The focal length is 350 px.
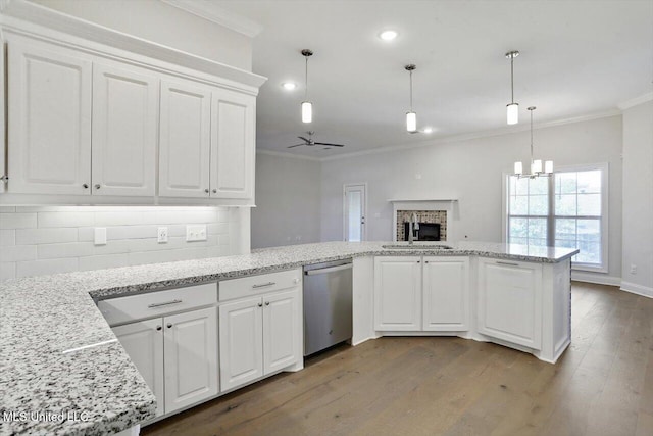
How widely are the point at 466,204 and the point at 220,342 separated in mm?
6324

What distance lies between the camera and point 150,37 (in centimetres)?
244

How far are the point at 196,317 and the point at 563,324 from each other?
3.08 m

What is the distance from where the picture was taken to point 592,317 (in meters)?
4.04

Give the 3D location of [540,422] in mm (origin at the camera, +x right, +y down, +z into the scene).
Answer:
(1255, 1199, 2057)

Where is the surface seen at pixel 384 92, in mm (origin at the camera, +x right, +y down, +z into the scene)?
(777, -1691, 4719)

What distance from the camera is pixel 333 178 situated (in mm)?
9961

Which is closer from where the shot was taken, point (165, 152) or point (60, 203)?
point (60, 203)

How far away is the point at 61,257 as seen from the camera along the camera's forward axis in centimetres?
218

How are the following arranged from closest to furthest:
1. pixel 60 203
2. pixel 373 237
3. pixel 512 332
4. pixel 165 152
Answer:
pixel 60 203 < pixel 165 152 < pixel 512 332 < pixel 373 237

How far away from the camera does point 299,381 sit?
101 inches

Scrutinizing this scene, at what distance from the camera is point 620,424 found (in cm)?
203

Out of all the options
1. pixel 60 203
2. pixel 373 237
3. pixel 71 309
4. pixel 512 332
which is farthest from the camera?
pixel 373 237

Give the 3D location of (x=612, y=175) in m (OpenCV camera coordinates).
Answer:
(4.59, -0.69, 5.62)

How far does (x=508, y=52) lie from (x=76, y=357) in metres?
4.14

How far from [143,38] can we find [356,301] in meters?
2.67

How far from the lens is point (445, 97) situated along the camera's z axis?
16.1 ft

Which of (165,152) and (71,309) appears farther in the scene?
(165,152)

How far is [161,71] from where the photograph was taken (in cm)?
231

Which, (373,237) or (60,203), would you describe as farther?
(373,237)

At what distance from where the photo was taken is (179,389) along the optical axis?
6.68 ft

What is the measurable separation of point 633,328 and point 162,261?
4.60m

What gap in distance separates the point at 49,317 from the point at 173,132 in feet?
4.70
